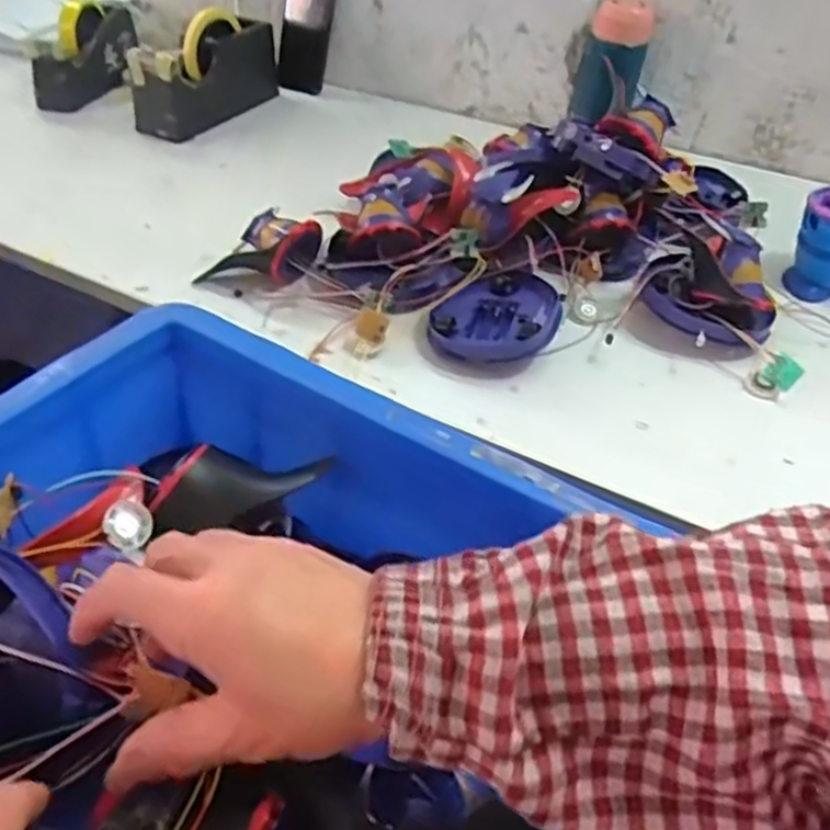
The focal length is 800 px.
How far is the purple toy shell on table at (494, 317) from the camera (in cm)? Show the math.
Opposite edges: (426, 333), (563, 306)
Real size ≈ 11.6 cm
Apparent size = √((563 - 426)² + (333 - 306)²) = 140 px
Distance = focal length · real size / apparent size = 800 · 11.6 / 140 = 66.3 cm
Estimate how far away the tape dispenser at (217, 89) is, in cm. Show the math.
Opposite edges: (133, 105), (275, 55)
Real size ≈ 18.9 cm
Apparent size = √((275 - 133)² + (105 - 55)²) = 151 px
Distance = focal length · real size / apparent size = 800 · 18.9 / 151 = 100.1 cm
